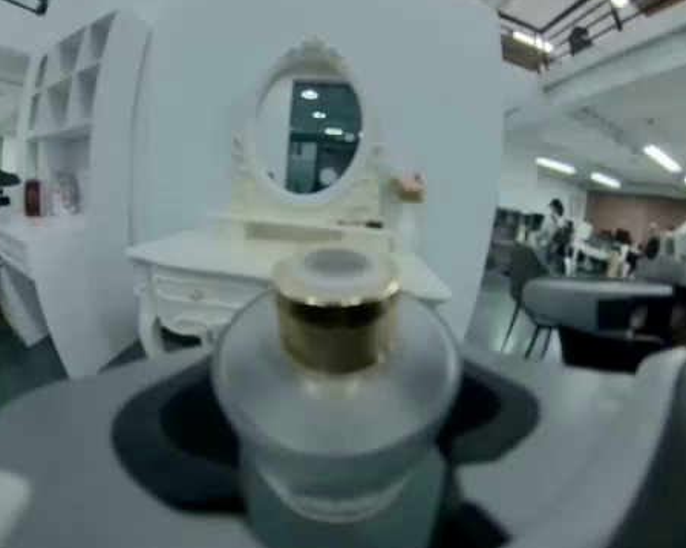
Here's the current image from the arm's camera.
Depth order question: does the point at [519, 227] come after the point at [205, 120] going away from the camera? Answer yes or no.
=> yes
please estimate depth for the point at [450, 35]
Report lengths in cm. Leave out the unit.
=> 63
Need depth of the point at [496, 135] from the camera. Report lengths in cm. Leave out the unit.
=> 81
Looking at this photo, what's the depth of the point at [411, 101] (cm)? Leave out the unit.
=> 76
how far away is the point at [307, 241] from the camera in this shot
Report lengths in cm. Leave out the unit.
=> 91
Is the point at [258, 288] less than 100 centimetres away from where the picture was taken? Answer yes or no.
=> yes
